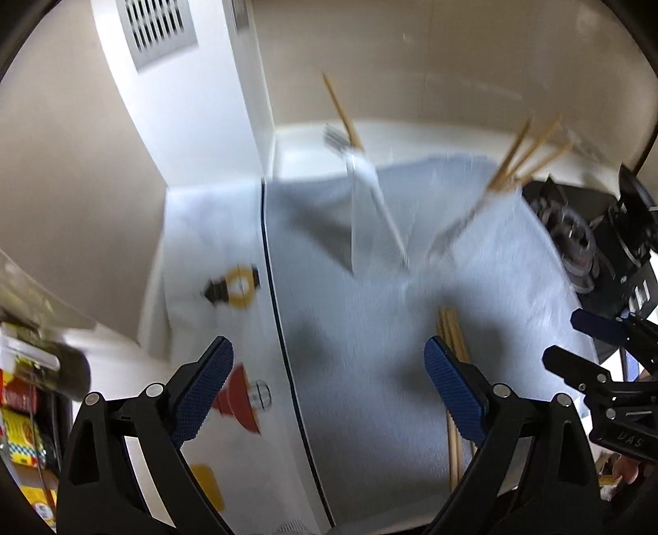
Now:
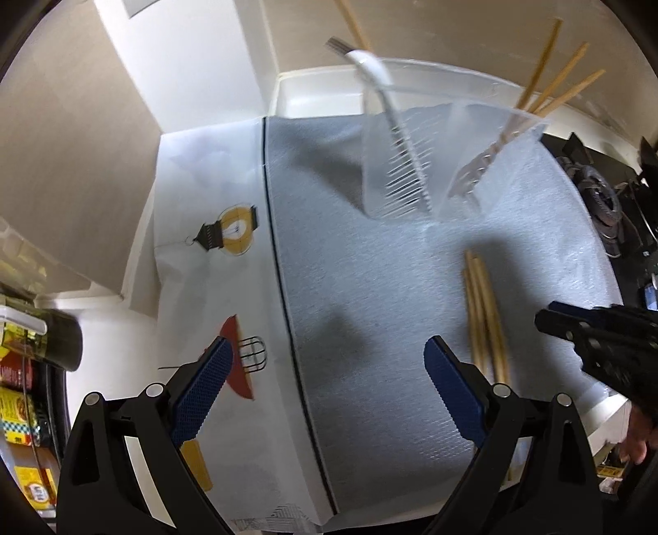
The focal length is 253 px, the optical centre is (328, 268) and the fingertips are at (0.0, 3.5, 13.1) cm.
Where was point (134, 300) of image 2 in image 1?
[150, 348]
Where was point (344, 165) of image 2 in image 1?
[334, 227]
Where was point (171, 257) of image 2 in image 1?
[182, 310]
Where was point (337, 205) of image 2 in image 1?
[328, 265]
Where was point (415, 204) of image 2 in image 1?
[396, 265]
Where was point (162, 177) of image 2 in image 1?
[170, 235]
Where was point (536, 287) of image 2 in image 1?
[505, 332]
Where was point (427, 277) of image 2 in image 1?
[406, 329]
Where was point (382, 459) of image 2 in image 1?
[372, 477]
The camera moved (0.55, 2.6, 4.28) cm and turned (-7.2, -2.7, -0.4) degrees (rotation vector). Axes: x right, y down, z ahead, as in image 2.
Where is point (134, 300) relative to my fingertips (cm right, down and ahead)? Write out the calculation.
Match in image 1: (150, 348)
Lens distortion: too large to triangulate
Estimated depth ≈ 19.5 cm
Right of the camera ≈ -19.3 cm
Down from the camera ≈ 3.2 cm
Offset = (right, down, depth) - fingertips = (-19.3, 3.2, 19.5) - (0.0, 3.5, 13.1) = (-19.3, -0.3, 6.4) cm
Between the fingers? no
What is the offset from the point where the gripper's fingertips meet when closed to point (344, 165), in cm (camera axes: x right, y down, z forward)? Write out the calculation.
Match in image 1: (334, 227)
Lens distortion: too large to triangulate
Estimated depth ≈ 29.0 cm
Right of the camera ≈ 1.9 cm
Down from the camera ≈ -12.4 cm
Offset = (right, down, depth) - fingertips = (1.9, -12.4, 29.0) - (0.0, 3.5, 13.1) = (1.9, -15.9, 15.9) cm
Between the fingers? no
